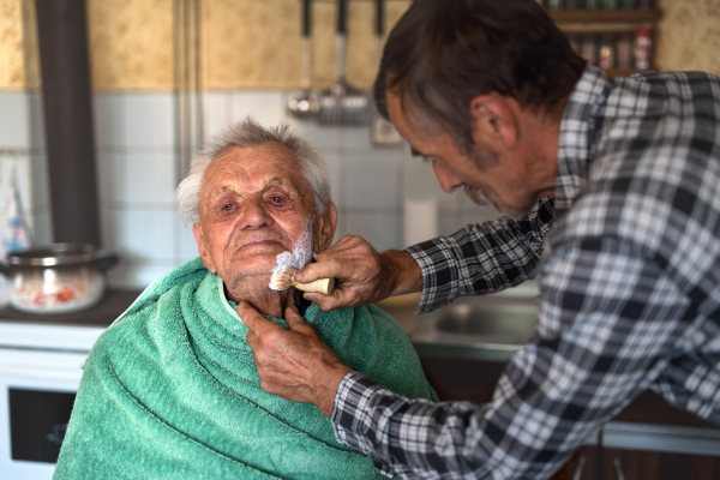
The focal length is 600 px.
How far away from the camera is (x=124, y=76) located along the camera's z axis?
2713 millimetres

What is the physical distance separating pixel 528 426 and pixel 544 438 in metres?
0.03

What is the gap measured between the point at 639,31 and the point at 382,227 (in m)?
1.29

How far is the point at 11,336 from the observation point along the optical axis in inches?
83.4

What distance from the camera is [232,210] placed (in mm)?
1283

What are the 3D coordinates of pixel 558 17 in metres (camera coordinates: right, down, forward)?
(0.79, -0.89, 2.41)

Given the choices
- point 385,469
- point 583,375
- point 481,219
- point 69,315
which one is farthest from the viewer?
point 481,219

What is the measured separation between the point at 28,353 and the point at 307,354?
5.06 feet

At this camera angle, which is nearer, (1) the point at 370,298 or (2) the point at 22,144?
(1) the point at 370,298

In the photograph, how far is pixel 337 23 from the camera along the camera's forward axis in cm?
249

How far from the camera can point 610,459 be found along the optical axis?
1.79 meters

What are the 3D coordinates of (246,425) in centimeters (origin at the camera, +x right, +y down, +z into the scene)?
(-22, 36, 117)

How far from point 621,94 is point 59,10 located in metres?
2.30

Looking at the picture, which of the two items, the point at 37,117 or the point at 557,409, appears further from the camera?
the point at 37,117

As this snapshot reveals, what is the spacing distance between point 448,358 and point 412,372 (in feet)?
1.75

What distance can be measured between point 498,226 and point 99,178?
2058mm

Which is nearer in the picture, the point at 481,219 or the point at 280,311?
the point at 280,311

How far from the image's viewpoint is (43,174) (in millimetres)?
2553

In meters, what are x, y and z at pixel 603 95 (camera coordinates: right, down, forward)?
(0.34, -0.20, 0.86)

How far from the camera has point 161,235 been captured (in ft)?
9.21

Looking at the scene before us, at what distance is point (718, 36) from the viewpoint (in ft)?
7.89

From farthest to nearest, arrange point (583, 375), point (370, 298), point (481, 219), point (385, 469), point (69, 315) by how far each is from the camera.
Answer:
1. point (481, 219)
2. point (69, 315)
3. point (370, 298)
4. point (385, 469)
5. point (583, 375)

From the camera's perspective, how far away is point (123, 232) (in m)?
2.82
